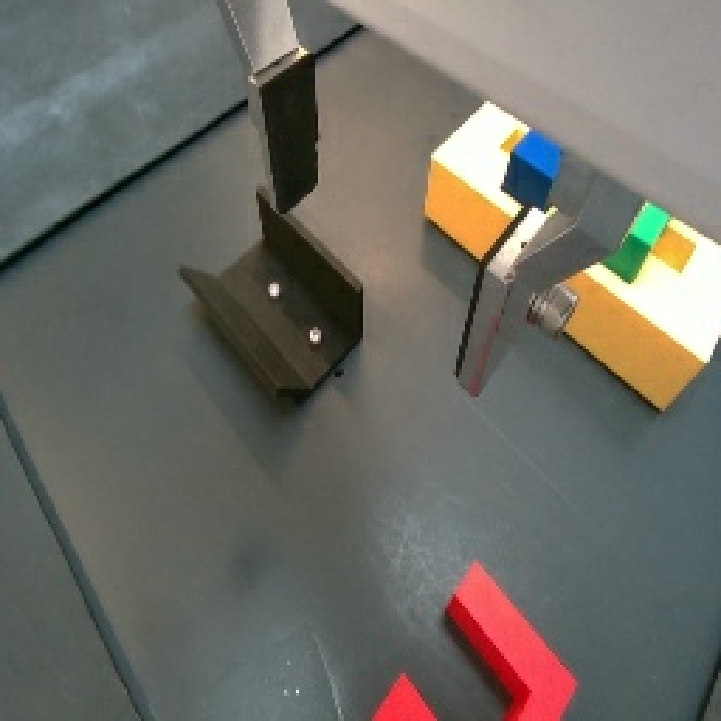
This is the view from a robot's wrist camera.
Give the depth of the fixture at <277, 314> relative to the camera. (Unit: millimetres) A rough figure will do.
Roughly 362 millimeters.
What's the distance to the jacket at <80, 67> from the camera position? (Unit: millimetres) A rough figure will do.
Not in the image.
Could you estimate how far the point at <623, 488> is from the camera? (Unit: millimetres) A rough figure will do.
Roughly 306 millimeters.
